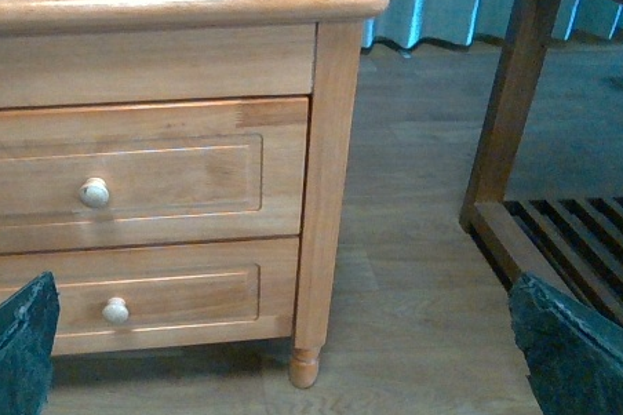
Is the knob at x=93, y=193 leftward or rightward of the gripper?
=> Left
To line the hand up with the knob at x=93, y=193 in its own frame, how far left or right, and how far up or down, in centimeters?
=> 12.4 cm to the left, then 18.4 cm down
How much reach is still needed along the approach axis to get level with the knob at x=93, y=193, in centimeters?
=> Around 31.0 cm
